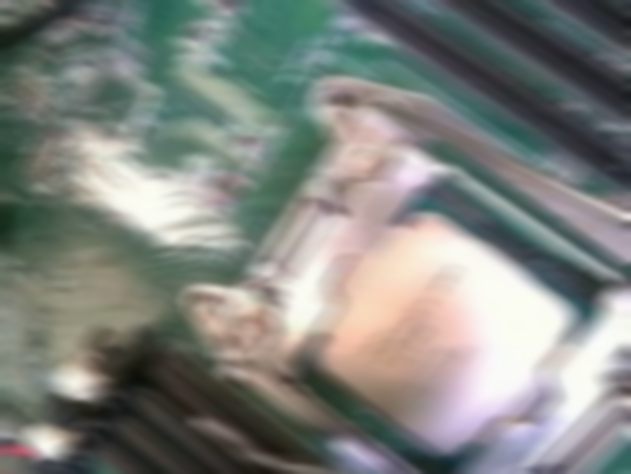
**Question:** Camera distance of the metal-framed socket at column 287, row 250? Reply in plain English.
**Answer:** Looks like 0.151 m.

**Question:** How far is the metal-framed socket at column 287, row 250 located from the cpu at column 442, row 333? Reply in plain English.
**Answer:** Estimated: 0.038 m.

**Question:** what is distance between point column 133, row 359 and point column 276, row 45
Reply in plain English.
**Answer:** About 0.077 m.

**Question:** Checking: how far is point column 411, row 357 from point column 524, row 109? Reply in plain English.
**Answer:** Roughly 0.055 m.

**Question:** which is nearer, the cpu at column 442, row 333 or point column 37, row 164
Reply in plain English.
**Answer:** The cpu at column 442, row 333 is nearer the lens.

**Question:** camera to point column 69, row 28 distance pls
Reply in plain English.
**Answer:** Its depth is about 0.161 m.

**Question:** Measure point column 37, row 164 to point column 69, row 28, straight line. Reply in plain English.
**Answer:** Close to 0.034 m.

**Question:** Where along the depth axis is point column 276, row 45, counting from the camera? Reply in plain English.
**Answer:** Approximately 0.152 m.

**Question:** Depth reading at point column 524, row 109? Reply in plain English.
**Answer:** Somewhere near 0.141 m.

